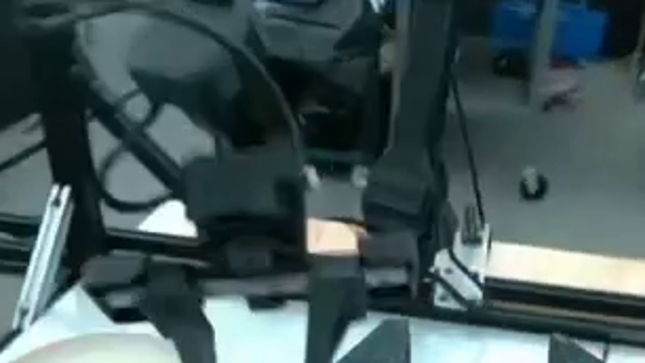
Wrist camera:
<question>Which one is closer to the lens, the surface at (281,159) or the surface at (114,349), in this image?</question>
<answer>The surface at (281,159)</answer>
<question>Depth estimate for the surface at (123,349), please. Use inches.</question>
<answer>26.0 inches</answer>
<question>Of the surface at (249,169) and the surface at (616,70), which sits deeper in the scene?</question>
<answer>The surface at (616,70)</answer>
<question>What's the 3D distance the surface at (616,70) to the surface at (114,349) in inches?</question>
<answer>140.5 inches</answer>
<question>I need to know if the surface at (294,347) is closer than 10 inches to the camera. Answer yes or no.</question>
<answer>No</answer>
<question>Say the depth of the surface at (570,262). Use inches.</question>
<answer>31.2 inches</answer>
